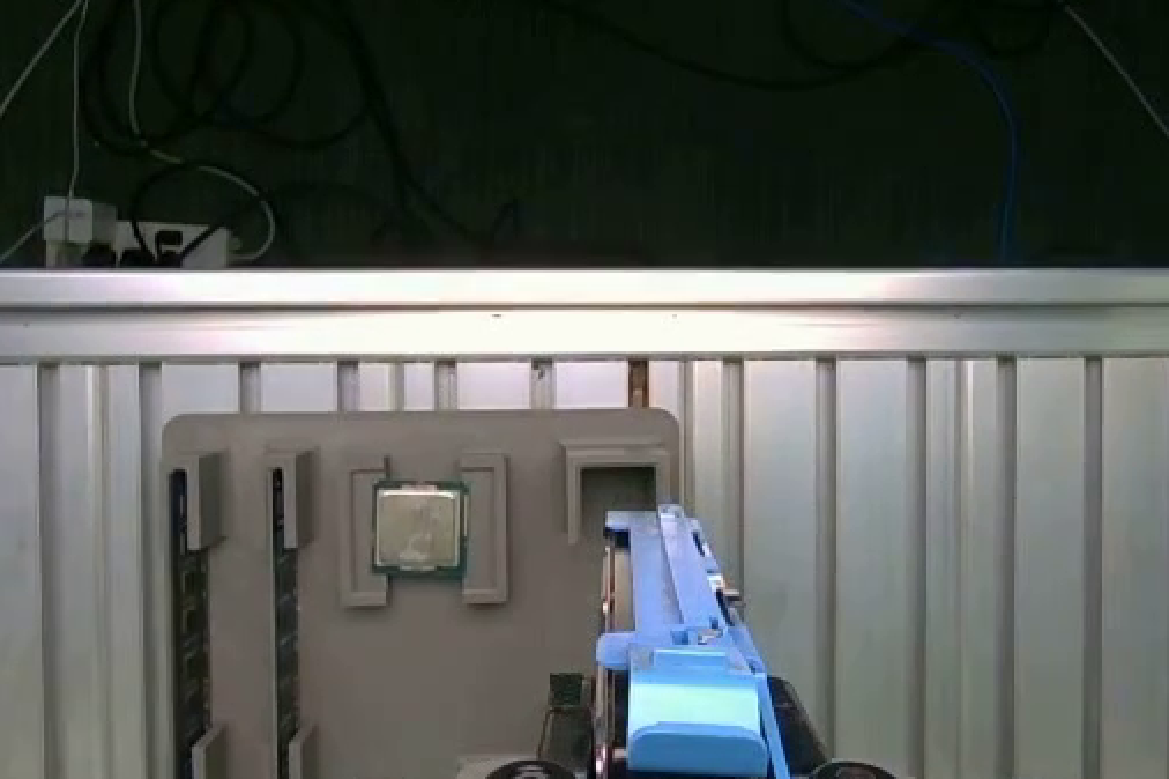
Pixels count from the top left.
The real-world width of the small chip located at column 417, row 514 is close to 3 centimetres.
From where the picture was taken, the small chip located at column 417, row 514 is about 35 centimetres away.
